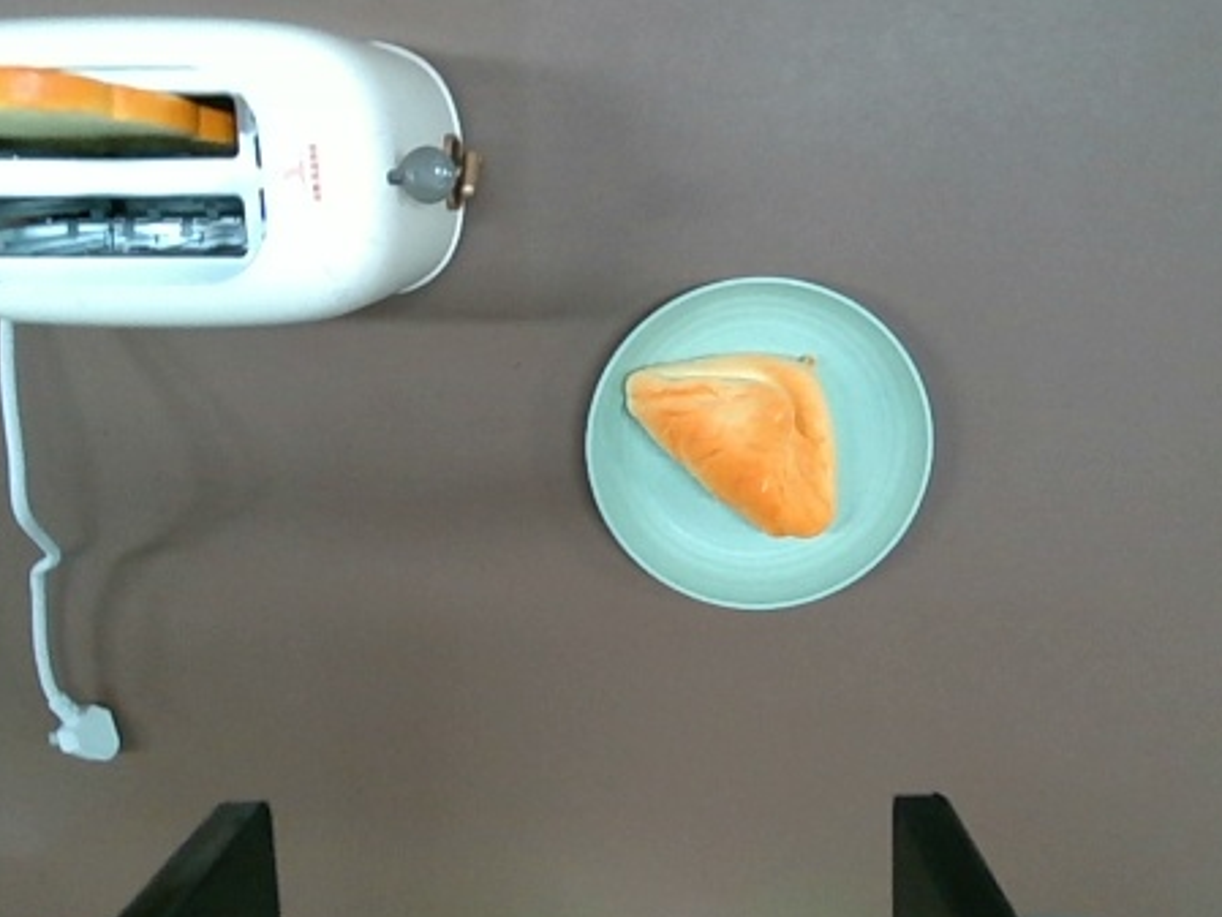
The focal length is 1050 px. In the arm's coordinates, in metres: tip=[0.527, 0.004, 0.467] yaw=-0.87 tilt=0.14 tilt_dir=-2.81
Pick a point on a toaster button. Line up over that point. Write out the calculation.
Toaster button: at (425, 175)
Going straight down, the gripper lands at: (684, 318)
Gap right in the image ≈ -0.107 m
Gap up in the image ≈ 0.085 m
Image right, in the arm's axes = (cos(yaw), sin(yaw)) = (cos(-0.87), sin(-0.87)) = (0.645, -0.764)
Image up, in the arm's axes = (-sin(yaw), cos(yaw)) = (0.764, 0.645)
Move = gap right × image right + gap up × image up = -0.107 × (0.645, -0.764) + 0.085 × (0.764, 0.645) = (-0.004, 0.137) m
New position = tip + move = (0.527, 0.004) + (-0.004, 0.137) = (0.523, 0.141) m
Distance to move = √((-0.004)² + 0.137²) = 0.137 m
Lined up before moving (within 0.02 m)? 0.137 ≥ 0.02, so no
